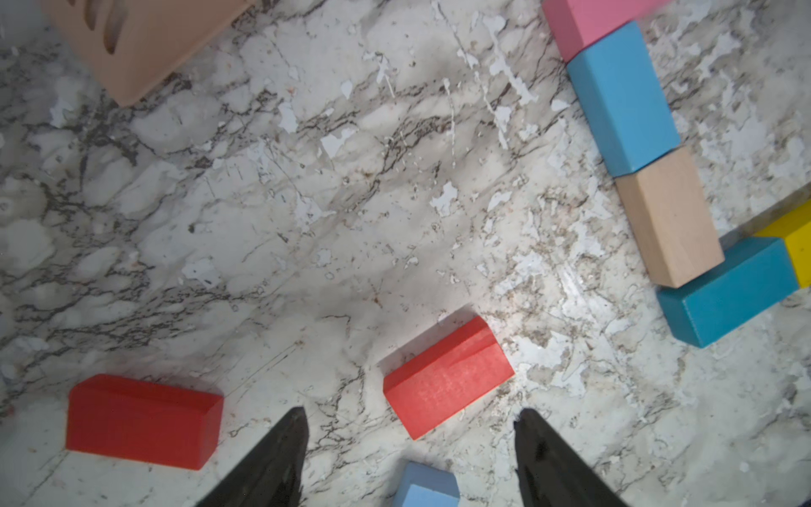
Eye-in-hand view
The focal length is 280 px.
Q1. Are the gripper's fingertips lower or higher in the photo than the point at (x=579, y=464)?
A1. Higher

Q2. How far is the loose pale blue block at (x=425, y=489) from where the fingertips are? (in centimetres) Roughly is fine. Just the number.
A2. 8

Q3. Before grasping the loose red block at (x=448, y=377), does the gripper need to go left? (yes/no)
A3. No

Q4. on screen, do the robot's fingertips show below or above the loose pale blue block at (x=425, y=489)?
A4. Above

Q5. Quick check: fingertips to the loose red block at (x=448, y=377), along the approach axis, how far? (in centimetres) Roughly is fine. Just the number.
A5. 4

